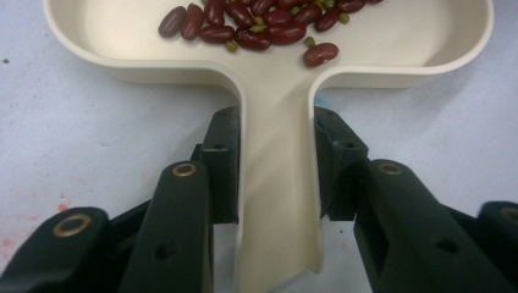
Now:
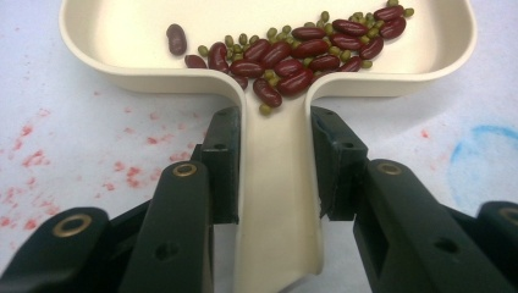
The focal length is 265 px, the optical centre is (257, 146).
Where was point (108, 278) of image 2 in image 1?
on the gripper
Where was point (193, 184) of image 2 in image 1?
on the gripper
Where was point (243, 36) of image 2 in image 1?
out of view
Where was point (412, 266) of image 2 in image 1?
on the gripper
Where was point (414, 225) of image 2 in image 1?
on the gripper
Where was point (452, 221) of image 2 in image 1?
on the gripper
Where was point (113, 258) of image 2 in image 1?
on the gripper
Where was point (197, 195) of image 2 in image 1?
on the gripper
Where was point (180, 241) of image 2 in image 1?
on the gripper
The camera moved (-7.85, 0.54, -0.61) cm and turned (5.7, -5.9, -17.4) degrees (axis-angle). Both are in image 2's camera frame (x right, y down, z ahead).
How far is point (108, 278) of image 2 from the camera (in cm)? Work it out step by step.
In image 1: it moves with the camera, so can't triangulate
Depth by eye ≈ 4.8 cm
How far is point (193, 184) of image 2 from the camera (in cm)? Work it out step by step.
In image 1: it moves with the camera, so can't triangulate
Depth by eye ≈ 5.5 cm
